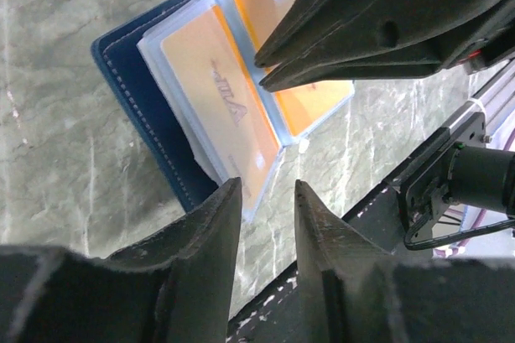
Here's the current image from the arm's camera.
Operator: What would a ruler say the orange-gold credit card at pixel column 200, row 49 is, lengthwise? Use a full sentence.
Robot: The longest visible dimension of the orange-gold credit card at pixel column 200, row 49 is 8 centimetres.
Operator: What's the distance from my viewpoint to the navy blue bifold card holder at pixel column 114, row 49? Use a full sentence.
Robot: The camera sees the navy blue bifold card holder at pixel column 114, row 49 at a depth of 13 centimetres.
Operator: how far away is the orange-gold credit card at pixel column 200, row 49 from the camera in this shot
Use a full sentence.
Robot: In this image, the depth of the orange-gold credit card at pixel column 200, row 49 is roughly 16 centimetres.
